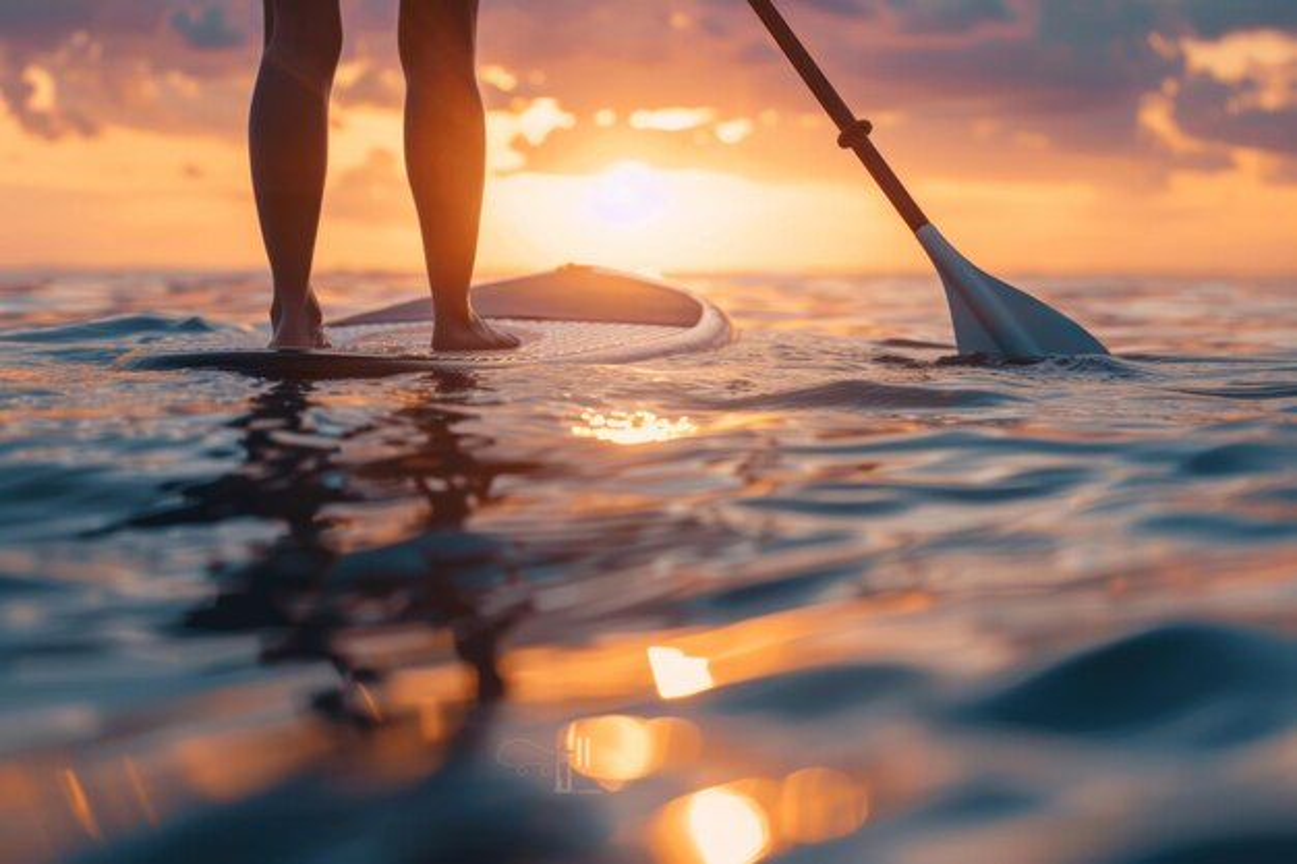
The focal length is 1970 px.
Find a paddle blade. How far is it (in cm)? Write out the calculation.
Position in the image: (1001, 311)
Edge pixels: (918, 241), (1105, 353)
Apparent span = sqrt((1105 - 918)^2 + (353 - 241)^2) = 218 px
Actual span ≈ 42.1 cm
Distance = focal length * actual span / apparent span = 1970 * 42.1 / 218 = 380.4 cm
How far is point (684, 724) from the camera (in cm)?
188.6
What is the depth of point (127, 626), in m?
2.043
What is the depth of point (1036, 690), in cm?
192.7
